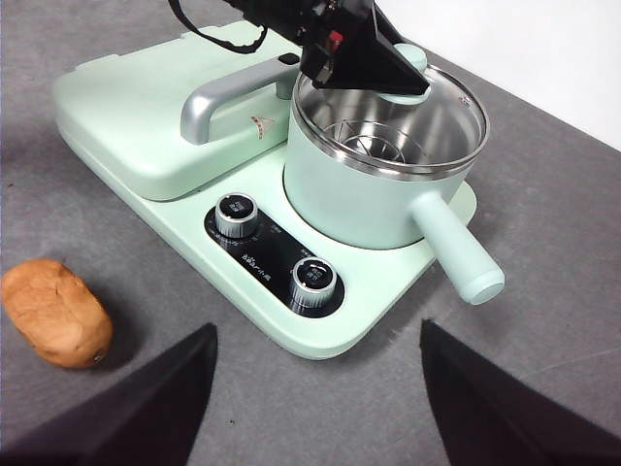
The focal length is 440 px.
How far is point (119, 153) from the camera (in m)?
0.350
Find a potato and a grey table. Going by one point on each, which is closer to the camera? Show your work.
Potato: pixel (55, 313), depth ≈ 29.9 cm
Grey table: pixel (543, 193), depth ≈ 54.4 cm
Depths: 29.9 < 54.4
Closer: potato
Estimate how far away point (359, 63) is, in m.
0.312
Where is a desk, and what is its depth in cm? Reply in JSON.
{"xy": [582, 291], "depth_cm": 44.9}
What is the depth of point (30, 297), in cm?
30.4
